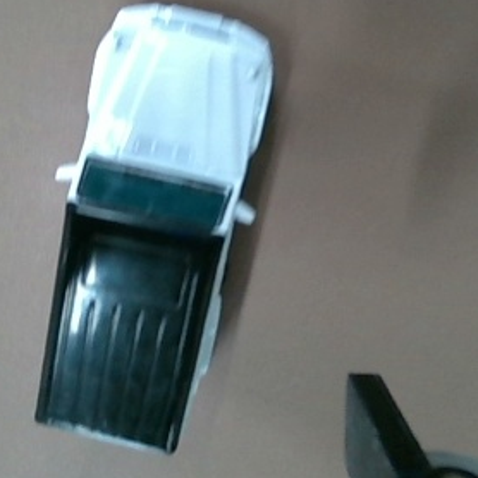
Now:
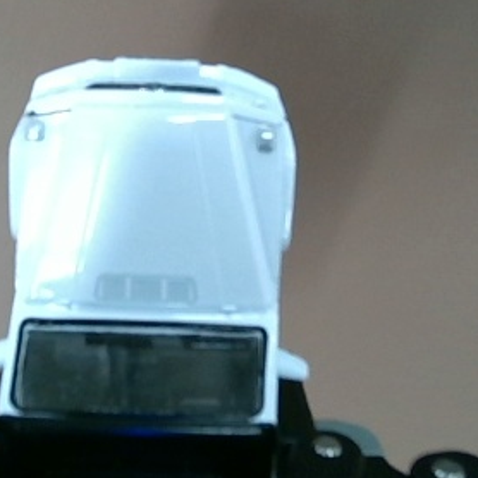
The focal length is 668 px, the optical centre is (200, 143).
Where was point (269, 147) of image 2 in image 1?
moved
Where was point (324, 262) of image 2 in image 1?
out of view
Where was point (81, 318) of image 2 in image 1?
moved
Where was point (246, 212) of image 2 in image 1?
moved
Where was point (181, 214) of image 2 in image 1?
moved
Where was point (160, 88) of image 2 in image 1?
moved
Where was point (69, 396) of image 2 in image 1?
moved
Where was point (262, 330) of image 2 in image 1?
moved
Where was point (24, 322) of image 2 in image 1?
moved
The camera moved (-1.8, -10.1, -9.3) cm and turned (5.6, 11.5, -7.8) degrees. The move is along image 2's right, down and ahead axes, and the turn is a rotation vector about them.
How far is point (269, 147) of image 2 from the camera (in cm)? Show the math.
Match in image 1: it moved, so can't triangulate
Depth: about 11.8 cm
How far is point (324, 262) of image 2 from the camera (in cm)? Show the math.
Match in image 1: out of view, so can't triangulate
Depth: about 30.5 cm
